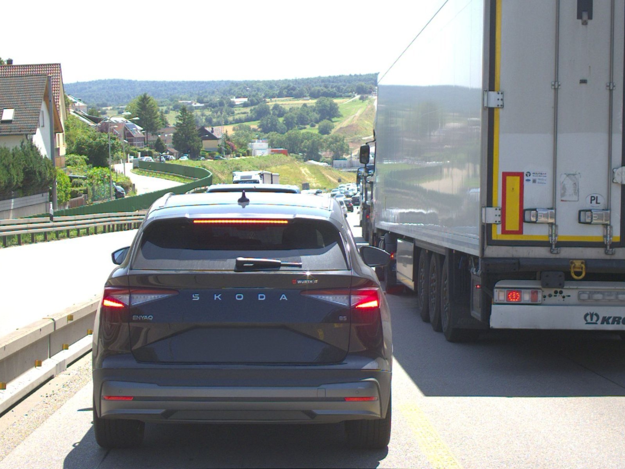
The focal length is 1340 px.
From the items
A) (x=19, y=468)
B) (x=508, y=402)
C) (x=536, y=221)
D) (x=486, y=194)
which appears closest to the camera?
(x=19, y=468)

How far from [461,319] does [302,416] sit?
26.3ft

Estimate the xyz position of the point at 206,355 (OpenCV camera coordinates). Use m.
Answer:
(-0.58, 0.65, 7.25)

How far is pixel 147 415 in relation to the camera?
7188 mm

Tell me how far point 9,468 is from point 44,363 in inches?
131

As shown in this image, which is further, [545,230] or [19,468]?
[545,230]

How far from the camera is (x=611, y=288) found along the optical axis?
44.7ft

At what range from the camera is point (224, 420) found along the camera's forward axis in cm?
728

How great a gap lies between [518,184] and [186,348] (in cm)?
511

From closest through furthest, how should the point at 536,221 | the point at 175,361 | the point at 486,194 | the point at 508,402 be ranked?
the point at 175,361, the point at 508,402, the point at 536,221, the point at 486,194

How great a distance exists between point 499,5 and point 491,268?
3090 mm

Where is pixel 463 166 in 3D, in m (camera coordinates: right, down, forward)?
(1.61, -0.73, 14.37)

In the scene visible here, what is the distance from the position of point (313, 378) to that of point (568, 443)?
2.37 meters

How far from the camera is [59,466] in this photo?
7932 mm

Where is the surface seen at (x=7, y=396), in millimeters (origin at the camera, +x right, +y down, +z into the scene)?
(-2245, 1185, 9811)

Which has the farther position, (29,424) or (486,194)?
(486,194)

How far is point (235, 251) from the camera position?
731 cm

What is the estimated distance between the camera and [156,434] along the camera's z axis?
24.9ft

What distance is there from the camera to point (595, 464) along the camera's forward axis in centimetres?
803

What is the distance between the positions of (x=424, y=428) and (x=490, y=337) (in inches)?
210

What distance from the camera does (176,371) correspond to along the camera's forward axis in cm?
725

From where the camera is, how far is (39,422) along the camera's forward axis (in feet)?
31.1

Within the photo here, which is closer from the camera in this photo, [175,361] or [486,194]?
[175,361]
